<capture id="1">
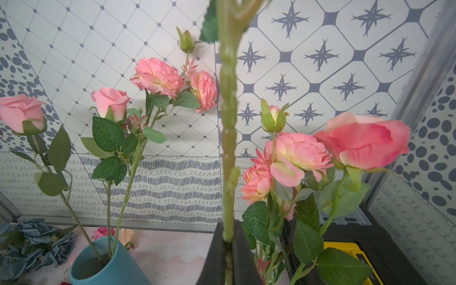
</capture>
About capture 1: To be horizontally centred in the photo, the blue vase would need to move right.
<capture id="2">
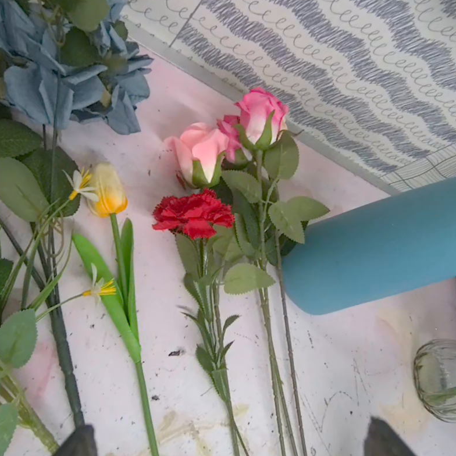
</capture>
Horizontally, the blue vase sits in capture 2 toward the right.
